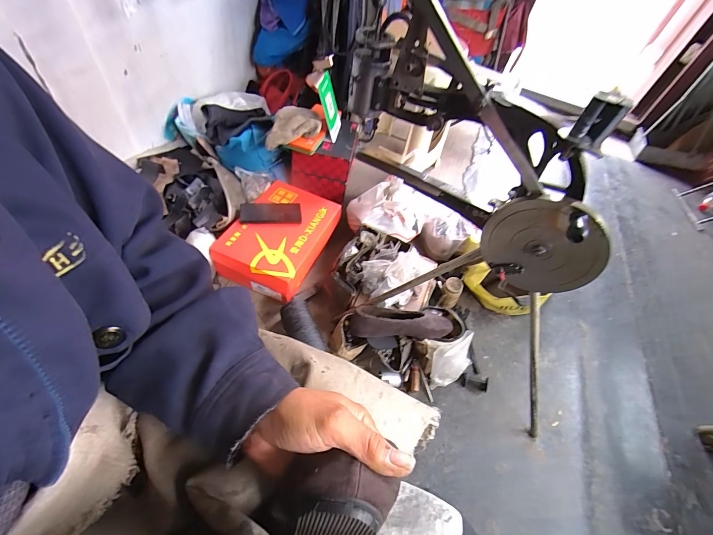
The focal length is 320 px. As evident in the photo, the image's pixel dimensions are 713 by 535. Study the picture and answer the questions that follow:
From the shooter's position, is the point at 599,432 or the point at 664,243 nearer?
the point at 599,432

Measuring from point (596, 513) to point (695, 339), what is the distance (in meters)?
0.58

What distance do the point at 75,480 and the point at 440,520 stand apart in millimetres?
338

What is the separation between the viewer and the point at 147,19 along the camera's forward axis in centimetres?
69.3

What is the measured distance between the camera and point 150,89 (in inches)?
31.32

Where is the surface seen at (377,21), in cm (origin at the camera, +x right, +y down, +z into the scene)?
(3.0, -34.4, 45.2)

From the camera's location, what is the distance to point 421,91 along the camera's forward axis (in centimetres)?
44.9

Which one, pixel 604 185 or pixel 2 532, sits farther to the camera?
pixel 604 185

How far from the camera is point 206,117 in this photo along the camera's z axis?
0.87 meters

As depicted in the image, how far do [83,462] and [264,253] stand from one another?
0.55 m

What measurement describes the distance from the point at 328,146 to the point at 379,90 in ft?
1.45

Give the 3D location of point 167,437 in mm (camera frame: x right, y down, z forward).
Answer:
(-169, 153, 290)

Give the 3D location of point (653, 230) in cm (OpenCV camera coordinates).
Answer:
(105.3, -13.0, 113.0)

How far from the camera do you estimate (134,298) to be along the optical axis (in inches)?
9.13

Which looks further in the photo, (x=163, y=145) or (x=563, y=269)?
(x=163, y=145)

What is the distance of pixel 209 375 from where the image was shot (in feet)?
0.81

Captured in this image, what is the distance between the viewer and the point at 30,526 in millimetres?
237

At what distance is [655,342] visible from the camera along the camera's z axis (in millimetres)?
866

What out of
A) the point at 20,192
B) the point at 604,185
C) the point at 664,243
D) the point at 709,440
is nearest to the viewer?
the point at 20,192

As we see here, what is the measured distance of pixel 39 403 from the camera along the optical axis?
0.532 feet

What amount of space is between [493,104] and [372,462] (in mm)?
416

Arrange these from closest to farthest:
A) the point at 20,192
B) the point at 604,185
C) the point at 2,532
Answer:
the point at 20,192
the point at 2,532
the point at 604,185

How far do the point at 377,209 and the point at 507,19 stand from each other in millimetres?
1158
